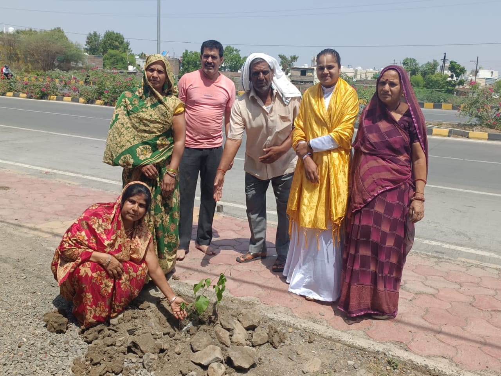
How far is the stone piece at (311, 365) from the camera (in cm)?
270.3
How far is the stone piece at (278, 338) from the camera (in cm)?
293.0
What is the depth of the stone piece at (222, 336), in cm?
285.9
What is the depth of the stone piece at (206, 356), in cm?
266.8
